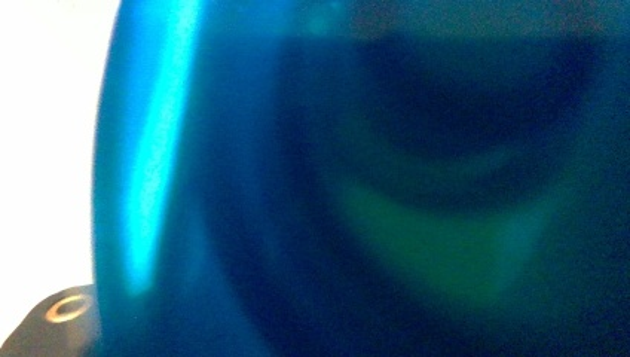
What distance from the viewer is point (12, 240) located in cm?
23.5

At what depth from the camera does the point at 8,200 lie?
0.800 feet

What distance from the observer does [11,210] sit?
241 millimetres
